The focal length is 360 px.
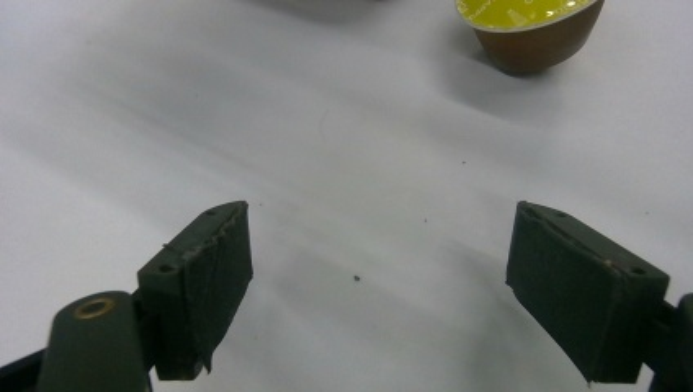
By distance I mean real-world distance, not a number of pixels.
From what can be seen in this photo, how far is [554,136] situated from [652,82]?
2.09 inches

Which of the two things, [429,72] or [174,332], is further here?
[429,72]

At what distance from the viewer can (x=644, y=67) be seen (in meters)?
0.149

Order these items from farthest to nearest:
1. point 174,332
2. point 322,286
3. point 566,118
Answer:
point 566,118, point 322,286, point 174,332

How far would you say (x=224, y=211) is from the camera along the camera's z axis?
85mm

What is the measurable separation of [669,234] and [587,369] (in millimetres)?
83

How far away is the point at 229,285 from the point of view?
0.080 metres

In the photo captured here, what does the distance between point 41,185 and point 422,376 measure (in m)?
0.150

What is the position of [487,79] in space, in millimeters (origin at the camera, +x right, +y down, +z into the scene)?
(59, -49, 148)

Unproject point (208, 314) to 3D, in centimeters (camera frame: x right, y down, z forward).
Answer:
(-2.7, 2.3, 7.0)

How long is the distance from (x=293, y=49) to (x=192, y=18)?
5.5 cm

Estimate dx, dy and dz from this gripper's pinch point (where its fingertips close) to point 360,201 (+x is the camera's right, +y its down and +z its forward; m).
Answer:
(-0.004, -0.004, 0.013)

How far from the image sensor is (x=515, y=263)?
0.281 feet

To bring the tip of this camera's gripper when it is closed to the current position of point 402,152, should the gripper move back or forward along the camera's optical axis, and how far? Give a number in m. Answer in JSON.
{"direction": "forward", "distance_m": 0.021}

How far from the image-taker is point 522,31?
11.7 centimetres

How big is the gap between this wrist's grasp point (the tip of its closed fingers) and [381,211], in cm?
1.2

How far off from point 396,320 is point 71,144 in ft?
0.462

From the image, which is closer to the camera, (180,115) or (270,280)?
(270,280)

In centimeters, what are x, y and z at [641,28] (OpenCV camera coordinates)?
(13.3, -7.5, 15.9)

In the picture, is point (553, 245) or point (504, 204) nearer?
point (553, 245)

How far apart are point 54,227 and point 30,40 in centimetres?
10.4

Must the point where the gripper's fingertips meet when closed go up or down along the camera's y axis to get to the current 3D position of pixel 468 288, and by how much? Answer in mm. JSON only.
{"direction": "down", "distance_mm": 23}

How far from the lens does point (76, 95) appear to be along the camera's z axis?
15.1cm

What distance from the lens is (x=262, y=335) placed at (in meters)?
0.107

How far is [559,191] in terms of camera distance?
0.125 metres

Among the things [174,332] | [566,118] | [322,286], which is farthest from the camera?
[566,118]

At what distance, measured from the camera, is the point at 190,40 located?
16.3 centimetres
